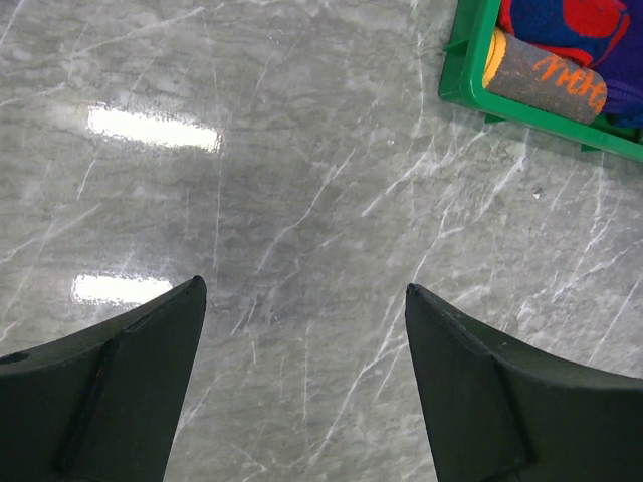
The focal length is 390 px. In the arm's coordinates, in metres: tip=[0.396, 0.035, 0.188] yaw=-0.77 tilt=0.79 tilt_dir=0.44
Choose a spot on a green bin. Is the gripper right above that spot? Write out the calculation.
Green bin: at (476, 15)
Going straight down, the gripper lands at: (240, 232)
Error right in the image ≈ 0.166 m
Error up in the image ≈ 0.162 m
Image right, in the arm's axes = (cos(yaw), sin(yaw)) = (cos(-0.77), sin(-0.77)) = (0.718, -0.696)
Image up, in the arm's axes = (-sin(yaw), cos(yaw)) = (0.696, 0.718)
Move = error right × image right + error up × image up = 0.166 × (0.718, -0.696) + 0.162 × (0.696, 0.718) = (0.232, 0.001) m
Target = tip + move = (0.396, 0.035) + (0.232, 0.001) = (0.628, 0.036) m
Distance to move = √(0.232² + 0.001²) = 0.232 m
Lined up (within 0.02 m)? 0.232 ≥ 0.02, so no
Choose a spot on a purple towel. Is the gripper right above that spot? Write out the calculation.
Purple towel: at (621, 69)
Going straight down, the gripper lands at: (240, 232)
Error right in the image ≈ 0.317 m
Error up in the image ≈ 0.139 m
Image right, in the arm's axes = (cos(yaw), sin(yaw)) = (cos(-0.77), sin(-0.77)) = (0.718, -0.696)
Image up, in the arm's axes = (-sin(yaw), cos(yaw)) = (0.696, 0.718)
Move = error right × image right + error up × image up = 0.317 × (0.718, -0.696) + 0.139 × (0.696, 0.718) = (0.324, -0.121) m
Target = tip + move = (0.396, 0.035) + (0.324, -0.121) = (0.720, -0.086) m
Distance to move = √(0.324² + (-0.121)²) = 0.346 m
Lined up (within 0.02 m)? 0.346 ≥ 0.02, so no
